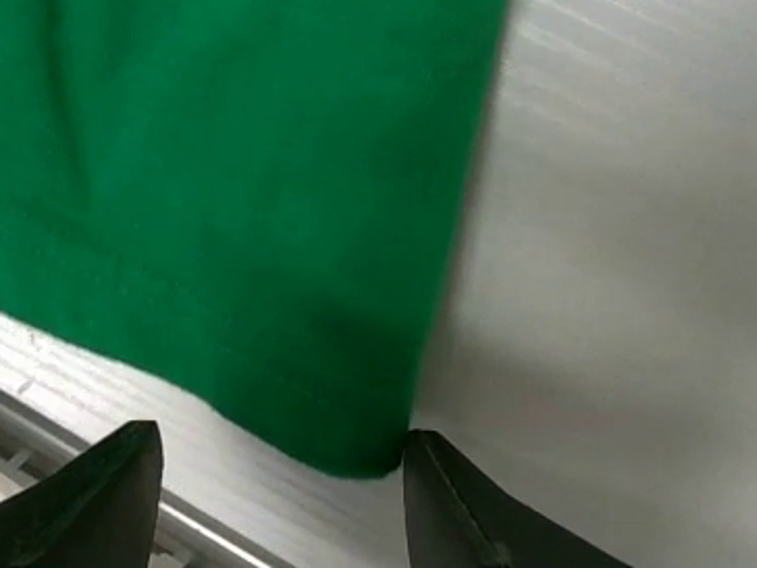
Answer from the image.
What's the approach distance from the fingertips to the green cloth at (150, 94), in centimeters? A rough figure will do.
4
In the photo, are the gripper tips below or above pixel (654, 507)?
above
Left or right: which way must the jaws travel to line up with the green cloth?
left
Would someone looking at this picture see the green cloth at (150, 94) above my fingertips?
yes
